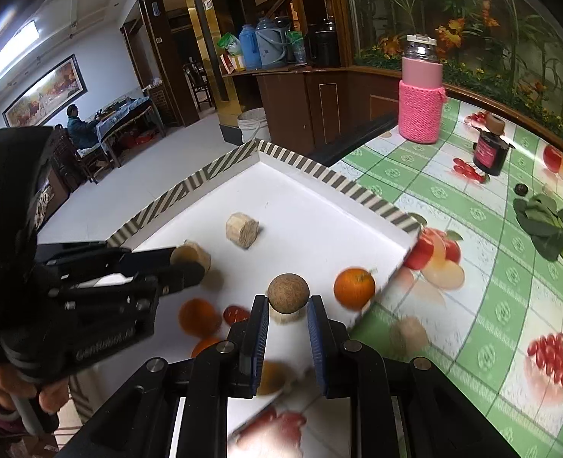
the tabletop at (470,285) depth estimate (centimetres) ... 15.5
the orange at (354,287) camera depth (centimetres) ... 14.9
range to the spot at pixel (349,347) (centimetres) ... 7.3
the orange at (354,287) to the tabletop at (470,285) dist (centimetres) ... 12.1
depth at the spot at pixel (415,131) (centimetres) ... 31.2
